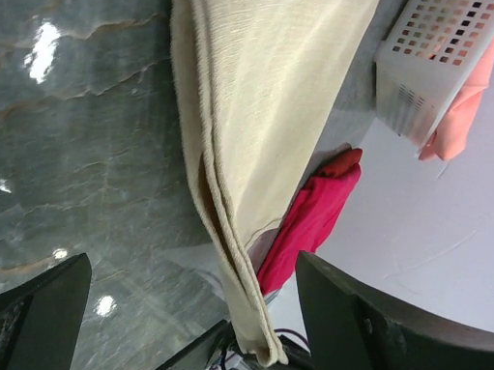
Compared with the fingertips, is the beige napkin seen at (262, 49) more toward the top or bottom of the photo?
Top.
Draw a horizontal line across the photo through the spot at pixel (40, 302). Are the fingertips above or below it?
Above.
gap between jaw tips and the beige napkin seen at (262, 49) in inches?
4.5 inches.
